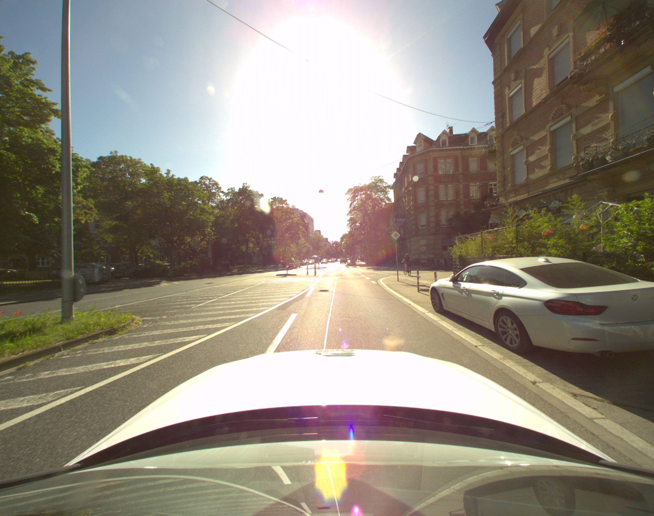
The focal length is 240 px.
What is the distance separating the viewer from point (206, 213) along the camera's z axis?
98.0 ft

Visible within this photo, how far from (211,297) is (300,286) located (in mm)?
4632

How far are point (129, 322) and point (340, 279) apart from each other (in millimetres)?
12952

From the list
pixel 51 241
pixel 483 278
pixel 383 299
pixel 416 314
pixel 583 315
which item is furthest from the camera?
pixel 51 241

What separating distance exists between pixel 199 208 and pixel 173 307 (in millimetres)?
21362

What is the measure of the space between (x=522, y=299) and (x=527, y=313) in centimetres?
22

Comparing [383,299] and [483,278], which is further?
[383,299]

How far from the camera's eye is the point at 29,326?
15.2ft

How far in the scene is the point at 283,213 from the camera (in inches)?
2140

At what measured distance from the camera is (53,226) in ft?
56.0

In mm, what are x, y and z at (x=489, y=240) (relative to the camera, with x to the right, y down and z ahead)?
(7822, -777, 12088)

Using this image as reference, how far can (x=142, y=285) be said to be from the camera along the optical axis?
18099 mm

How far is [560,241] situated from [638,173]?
3908 mm

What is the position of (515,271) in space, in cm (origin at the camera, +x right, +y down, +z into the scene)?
(305, 24, 406)

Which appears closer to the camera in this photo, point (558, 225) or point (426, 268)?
point (558, 225)

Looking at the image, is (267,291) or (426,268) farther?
(426,268)

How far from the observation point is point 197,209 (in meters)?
26.6

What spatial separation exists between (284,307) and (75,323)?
14.9ft

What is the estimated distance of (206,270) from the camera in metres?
35.9

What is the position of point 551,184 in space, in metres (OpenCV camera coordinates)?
(10.76, -3.50, 11.98)

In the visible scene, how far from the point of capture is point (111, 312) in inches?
213

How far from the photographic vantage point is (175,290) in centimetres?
1351

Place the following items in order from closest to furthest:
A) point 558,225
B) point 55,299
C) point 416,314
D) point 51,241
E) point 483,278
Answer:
point 483,278 < point 416,314 < point 558,225 < point 55,299 < point 51,241
